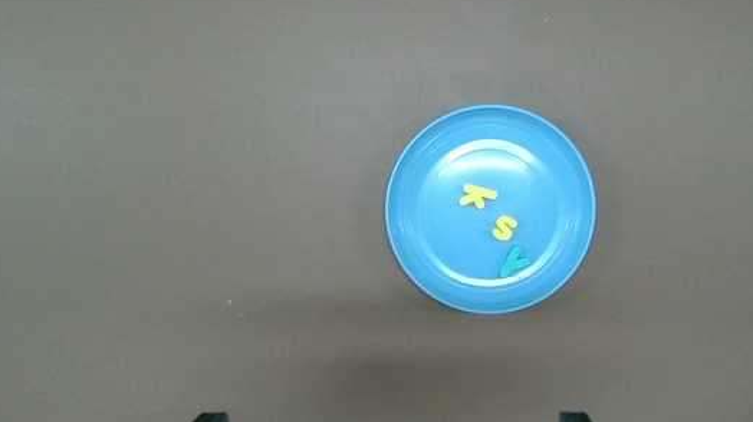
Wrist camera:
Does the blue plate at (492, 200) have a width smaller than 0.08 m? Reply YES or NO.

NO.

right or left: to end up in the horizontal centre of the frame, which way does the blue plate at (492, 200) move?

Left.

